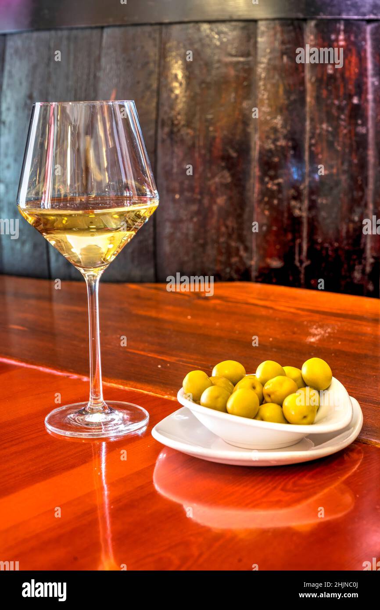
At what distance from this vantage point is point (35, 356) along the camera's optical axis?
2.76 ft

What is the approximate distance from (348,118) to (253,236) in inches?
14.7

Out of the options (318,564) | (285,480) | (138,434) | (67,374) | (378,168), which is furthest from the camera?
(378,168)

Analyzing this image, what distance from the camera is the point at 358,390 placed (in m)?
0.69

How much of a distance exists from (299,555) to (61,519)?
0.16 m

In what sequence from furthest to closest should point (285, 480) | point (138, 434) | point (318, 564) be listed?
point (138, 434) → point (285, 480) → point (318, 564)

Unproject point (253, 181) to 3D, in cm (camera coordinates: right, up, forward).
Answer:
(16, 32, 172)

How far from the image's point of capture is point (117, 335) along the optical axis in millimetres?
951

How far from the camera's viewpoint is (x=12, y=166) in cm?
187

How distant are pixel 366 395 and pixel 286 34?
1222 mm

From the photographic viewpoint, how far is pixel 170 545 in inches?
16.0

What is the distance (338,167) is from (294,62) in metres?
0.28

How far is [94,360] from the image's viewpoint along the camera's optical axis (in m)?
0.61

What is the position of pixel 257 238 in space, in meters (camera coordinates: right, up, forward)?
(0.18, 0.17, 1.76)

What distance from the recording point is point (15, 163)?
186cm

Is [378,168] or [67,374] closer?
[67,374]

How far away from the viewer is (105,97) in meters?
1.75

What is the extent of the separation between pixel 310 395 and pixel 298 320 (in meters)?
0.49

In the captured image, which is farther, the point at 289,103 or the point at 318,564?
the point at 289,103

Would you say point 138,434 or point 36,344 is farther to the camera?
point 36,344

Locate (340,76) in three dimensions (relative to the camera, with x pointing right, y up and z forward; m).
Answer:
(0.37, 0.56, 1.65)

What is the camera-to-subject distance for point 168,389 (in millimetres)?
706

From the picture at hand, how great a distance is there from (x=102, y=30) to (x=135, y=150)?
1278mm
